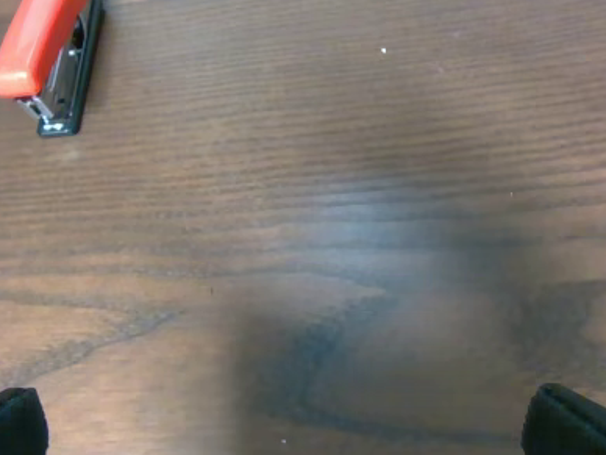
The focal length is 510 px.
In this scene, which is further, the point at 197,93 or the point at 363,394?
the point at 197,93

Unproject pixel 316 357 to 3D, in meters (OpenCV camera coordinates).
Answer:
(0.005, 0.046, 0.180)

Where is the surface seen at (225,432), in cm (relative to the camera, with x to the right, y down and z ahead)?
(-2.6, 7.0, 17.1)

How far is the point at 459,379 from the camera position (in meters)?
0.173

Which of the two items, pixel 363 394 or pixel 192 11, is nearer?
pixel 363 394

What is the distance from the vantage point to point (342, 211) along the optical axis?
207 mm

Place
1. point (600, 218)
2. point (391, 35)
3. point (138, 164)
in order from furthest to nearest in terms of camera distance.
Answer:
1. point (391, 35)
2. point (138, 164)
3. point (600, 218)

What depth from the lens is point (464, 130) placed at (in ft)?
0.722

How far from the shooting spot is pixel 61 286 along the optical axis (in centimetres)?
20.1

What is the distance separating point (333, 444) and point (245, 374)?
3.8 cm

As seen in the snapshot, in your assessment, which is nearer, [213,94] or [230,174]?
[230,174]

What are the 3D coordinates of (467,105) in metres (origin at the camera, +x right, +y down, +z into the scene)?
(0.072, -0.053, 0.226)

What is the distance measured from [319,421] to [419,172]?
0.106m

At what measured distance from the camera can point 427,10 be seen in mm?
255

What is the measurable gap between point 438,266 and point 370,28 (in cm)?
12.8

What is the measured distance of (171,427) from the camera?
173 millimetres

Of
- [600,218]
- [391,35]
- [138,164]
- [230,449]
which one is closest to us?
[230,449]

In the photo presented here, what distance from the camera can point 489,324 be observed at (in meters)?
0.181

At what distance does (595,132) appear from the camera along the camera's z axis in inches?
8.46

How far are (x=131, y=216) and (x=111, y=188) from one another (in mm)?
19

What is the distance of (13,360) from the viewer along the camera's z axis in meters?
0.188

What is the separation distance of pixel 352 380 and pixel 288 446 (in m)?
0.031

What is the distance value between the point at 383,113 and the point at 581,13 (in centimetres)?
11.0
